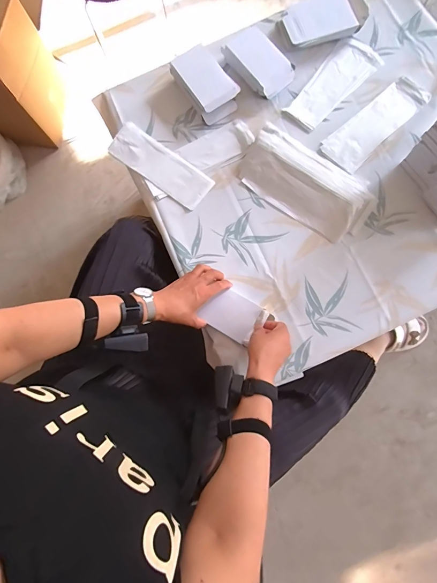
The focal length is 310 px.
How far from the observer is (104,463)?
28.7 centimetres

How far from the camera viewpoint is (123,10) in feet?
4.584

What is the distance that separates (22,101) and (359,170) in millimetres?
1130

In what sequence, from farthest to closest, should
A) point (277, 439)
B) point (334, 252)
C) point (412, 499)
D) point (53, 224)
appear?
point (53, 224)
point (412, 499)
point (334, 252)
point (277, 439)

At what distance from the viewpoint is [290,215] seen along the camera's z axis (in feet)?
2.276

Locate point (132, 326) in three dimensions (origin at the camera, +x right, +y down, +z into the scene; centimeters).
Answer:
(-14.3, 5.8, 51.9)

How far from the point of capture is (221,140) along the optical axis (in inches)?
28.88

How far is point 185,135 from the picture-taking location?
74.6cm

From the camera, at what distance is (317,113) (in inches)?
28.96

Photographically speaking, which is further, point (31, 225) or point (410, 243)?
point (31, 225)

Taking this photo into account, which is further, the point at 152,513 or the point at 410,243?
the point at 410,243

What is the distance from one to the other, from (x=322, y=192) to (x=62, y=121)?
1117 millimetres

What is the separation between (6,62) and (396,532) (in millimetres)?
1933

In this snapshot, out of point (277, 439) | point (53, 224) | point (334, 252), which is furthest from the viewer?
point (53, 224)

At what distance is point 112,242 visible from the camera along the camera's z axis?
25.95 inches

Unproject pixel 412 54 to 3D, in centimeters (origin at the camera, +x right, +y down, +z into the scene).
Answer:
(46.3, -56.7, 75.3)

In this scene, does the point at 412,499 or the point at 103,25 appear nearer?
the point at 412,499

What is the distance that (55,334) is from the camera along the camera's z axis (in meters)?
0.416

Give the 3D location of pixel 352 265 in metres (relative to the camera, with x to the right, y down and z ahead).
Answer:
(0.282, -0.055, 0.664)

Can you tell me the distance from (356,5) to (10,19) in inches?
38.38

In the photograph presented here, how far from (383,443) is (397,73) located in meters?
1.073

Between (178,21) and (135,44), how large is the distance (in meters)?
0.218

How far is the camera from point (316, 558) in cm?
101.1
